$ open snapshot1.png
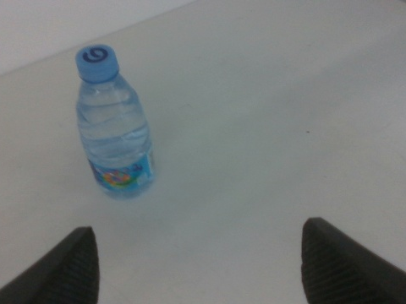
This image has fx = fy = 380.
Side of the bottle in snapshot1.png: left.
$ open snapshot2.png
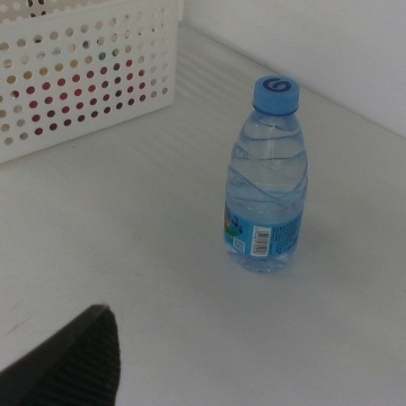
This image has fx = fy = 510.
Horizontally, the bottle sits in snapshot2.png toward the right.
